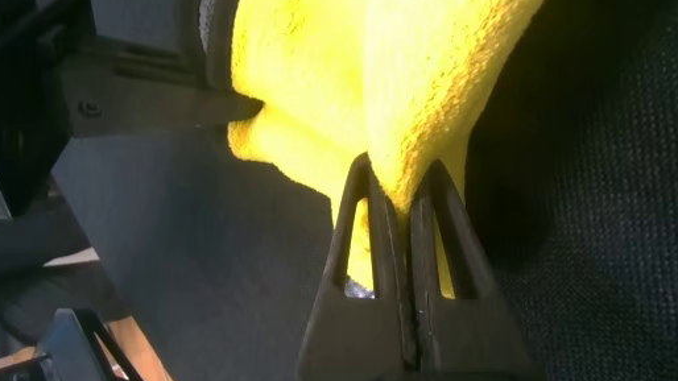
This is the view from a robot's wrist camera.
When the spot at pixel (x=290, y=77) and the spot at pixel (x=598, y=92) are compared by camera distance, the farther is the spot at pixel (x=290, y=77).
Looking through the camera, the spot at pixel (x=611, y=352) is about 117mm away.
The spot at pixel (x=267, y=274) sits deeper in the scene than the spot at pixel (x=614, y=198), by 117mm.
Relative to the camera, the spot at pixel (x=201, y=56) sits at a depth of 167mm.
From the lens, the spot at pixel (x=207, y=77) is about 168mm away.
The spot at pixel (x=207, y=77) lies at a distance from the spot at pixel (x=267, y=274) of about 108mm.
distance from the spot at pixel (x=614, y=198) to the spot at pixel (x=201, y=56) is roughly 149mm
